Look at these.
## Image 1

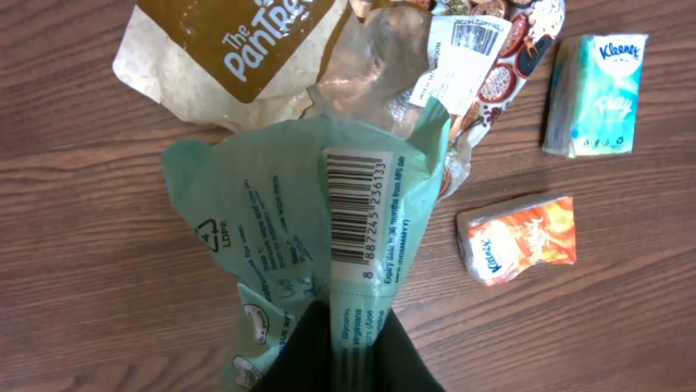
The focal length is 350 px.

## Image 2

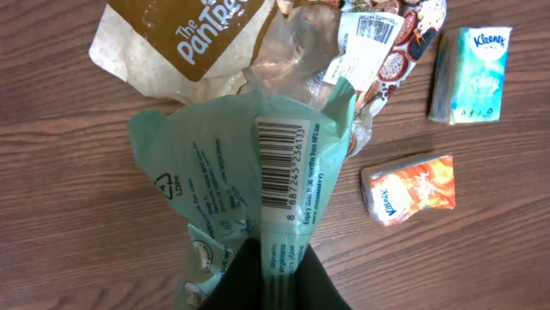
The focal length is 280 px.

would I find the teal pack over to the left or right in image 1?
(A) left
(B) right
(B)
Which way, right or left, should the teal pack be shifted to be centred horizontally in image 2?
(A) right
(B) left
(B)
